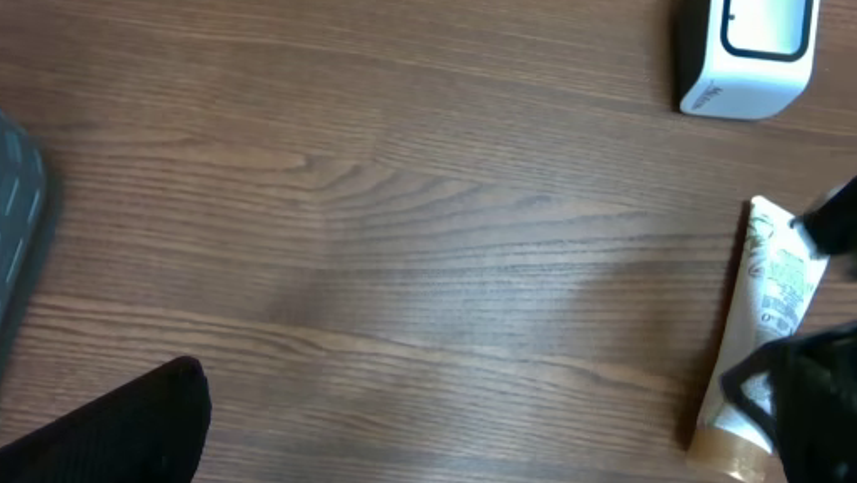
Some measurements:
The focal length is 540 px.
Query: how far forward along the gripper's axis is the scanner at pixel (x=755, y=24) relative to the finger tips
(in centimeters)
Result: Approx. 35cm
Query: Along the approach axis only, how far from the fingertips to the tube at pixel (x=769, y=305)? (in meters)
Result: Approx. 0.27m
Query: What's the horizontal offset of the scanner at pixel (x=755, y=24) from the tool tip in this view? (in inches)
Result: Right 8in
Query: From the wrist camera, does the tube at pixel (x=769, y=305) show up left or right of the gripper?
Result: Right
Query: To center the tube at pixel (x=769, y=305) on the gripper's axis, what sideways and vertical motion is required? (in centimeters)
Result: Right 22cm, then down 19cm
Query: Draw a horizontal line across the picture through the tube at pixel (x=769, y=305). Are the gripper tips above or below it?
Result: Below
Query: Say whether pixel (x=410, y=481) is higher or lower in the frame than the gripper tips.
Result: Lower
